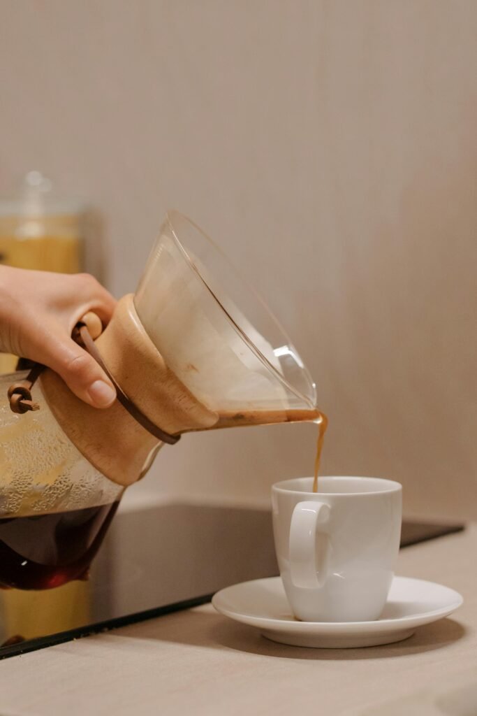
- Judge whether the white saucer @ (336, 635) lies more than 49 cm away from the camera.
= yes
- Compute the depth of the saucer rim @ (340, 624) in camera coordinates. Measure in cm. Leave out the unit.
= 83.5
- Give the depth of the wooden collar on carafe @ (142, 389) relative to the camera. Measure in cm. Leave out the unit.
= 91.9
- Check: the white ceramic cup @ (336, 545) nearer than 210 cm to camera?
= yes
